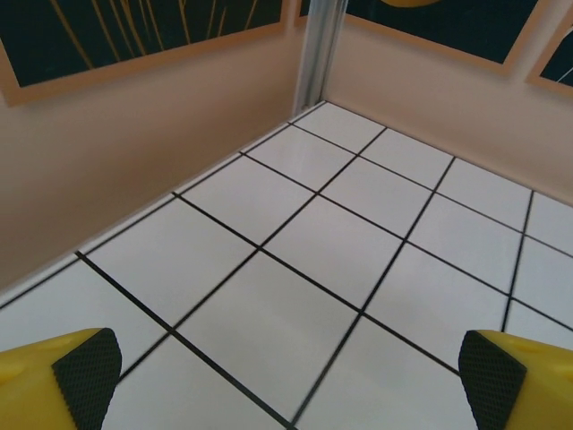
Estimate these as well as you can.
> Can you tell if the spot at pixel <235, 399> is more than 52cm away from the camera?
nope
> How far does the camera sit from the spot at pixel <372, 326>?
26.7cm
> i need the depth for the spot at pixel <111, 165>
31.3cm
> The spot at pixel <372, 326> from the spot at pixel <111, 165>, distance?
26.0cm
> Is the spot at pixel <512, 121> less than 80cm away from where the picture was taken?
yep
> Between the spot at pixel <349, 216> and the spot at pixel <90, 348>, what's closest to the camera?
the spot at pixel <90, 348>
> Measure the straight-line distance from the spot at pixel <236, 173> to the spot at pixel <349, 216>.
12.8cm
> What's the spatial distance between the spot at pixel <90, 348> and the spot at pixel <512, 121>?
51.1cm
